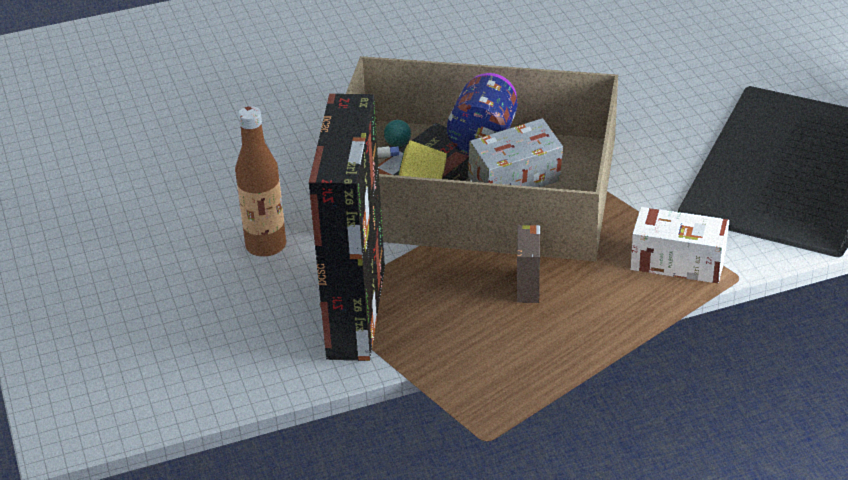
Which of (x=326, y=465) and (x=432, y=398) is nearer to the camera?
(x=432, y=398)

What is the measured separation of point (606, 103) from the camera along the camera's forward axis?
97.32 inches

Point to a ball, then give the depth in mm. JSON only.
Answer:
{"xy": [397, 133], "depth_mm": 2485}

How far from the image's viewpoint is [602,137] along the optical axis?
2513 mm

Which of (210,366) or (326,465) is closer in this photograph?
(210,366)

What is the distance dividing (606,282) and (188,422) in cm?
61.2

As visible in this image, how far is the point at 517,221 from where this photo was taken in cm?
226.9

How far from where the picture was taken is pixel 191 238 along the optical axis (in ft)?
7.748

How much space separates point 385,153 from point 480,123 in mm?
160

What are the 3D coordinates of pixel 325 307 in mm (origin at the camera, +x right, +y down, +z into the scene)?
(-128, 87, 2090)

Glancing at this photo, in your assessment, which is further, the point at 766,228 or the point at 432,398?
the point at 766,228

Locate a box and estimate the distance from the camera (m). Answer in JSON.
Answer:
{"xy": [528, 264], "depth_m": 2.181}

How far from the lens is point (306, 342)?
85.79 inches

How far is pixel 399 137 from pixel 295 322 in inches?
16.15

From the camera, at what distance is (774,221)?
2.327 m

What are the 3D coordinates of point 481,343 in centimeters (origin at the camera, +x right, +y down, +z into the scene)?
(7.7, 13.9, 216.5)

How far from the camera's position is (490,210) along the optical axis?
2.265 metres

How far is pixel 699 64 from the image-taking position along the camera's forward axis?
267.3 cm

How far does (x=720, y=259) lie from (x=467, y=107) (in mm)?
424
